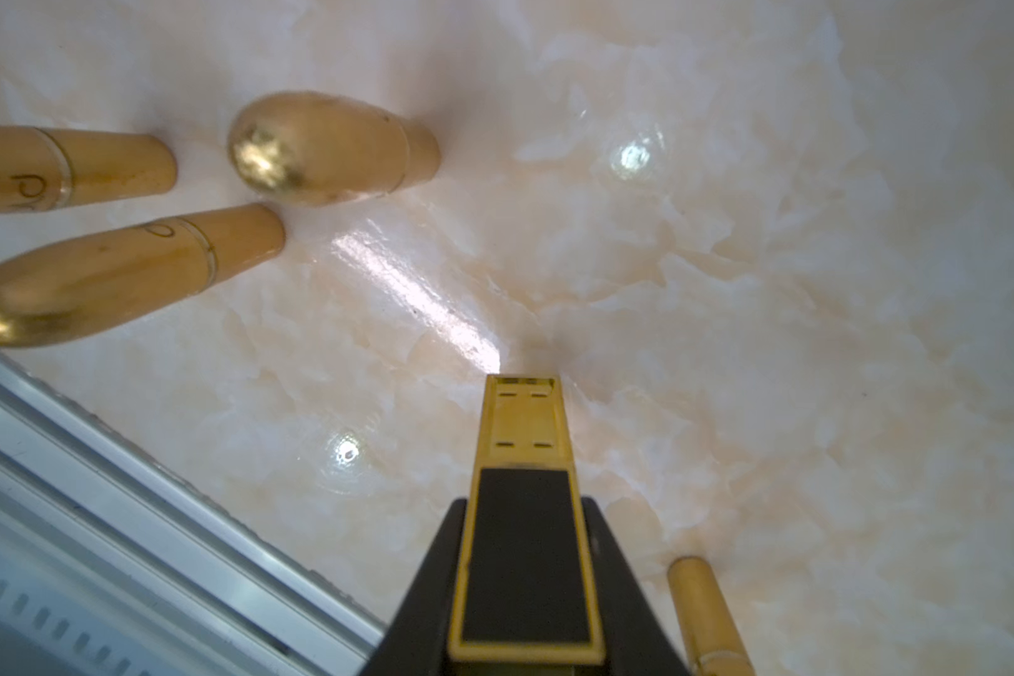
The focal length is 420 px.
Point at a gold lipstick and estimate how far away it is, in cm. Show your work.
Location: (707, 618)
Opposite edges: (681, 633), (730, 613)
Size in the image = sqrt((730 - 681)**2 + (633 - 613)**2) = 53 px
Actual size ~ 1.8 cm
Depth = focal length * actual size / size in the image = 420 * 1.8 / 53 = 14.3 cm
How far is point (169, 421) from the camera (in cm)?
16.3
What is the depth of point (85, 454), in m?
0.172
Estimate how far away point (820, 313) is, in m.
0.135
